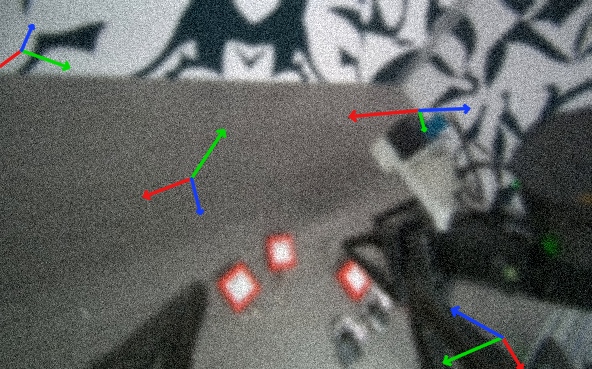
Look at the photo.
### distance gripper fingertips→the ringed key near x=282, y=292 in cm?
Around 25 cm.

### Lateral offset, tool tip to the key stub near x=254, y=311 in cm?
Left 6 cm.

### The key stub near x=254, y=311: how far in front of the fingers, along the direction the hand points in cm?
Around 11 cm.

